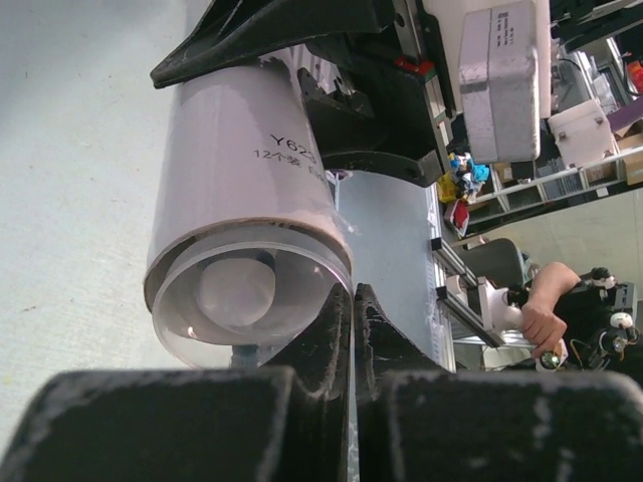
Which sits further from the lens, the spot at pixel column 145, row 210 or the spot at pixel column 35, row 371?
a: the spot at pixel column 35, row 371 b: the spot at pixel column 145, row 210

b

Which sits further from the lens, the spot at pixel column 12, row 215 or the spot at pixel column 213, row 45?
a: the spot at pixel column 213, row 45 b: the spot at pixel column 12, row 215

b

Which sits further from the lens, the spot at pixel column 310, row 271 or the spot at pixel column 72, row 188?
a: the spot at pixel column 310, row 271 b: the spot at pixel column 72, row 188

b

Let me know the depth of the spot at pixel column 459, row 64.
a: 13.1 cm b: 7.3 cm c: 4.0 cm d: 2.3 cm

a

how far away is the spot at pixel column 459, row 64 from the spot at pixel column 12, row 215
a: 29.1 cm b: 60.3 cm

a

